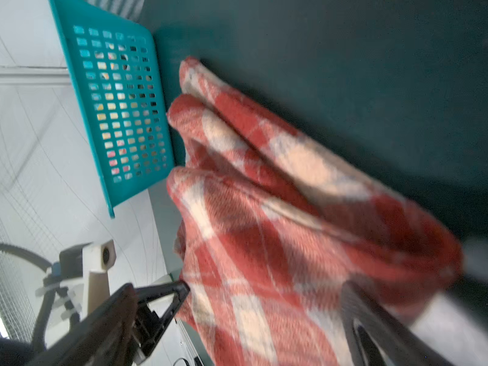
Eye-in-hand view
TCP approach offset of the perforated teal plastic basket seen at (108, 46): 22.4 centimetres
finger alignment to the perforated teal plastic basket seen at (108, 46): left: 14.8 centimetres / up: 10.8 centimetres
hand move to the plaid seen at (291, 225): right: 3.1 centimetres / up: 1.7 centimetres / forward: 2.5 centimetres
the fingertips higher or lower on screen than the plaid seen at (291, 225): lower
